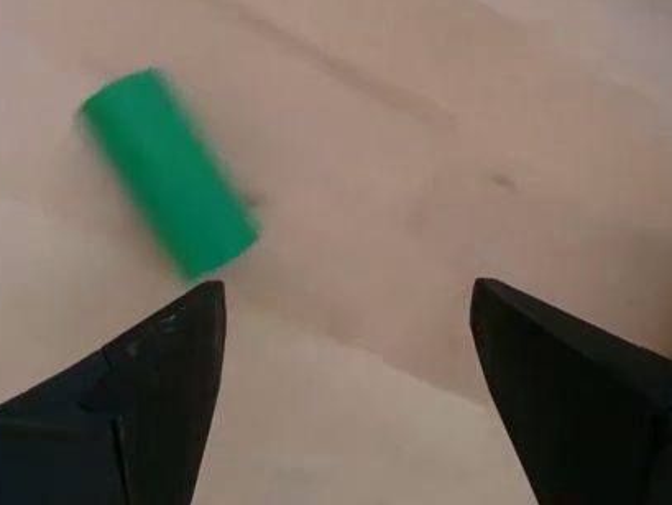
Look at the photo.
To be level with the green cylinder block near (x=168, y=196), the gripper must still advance 2 inches.
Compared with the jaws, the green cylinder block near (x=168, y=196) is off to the left.
